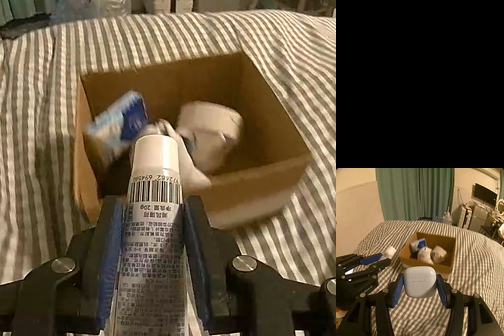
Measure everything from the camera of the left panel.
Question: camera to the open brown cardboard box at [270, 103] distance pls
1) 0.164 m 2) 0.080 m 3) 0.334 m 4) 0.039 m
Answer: 3

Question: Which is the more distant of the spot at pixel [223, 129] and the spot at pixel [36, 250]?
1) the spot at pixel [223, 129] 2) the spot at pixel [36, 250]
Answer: 1

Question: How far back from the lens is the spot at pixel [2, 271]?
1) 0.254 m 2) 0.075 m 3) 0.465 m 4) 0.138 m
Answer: 1

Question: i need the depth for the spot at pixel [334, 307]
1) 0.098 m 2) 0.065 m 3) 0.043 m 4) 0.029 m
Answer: 2

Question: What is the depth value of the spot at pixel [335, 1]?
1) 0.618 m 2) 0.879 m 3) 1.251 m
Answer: 3

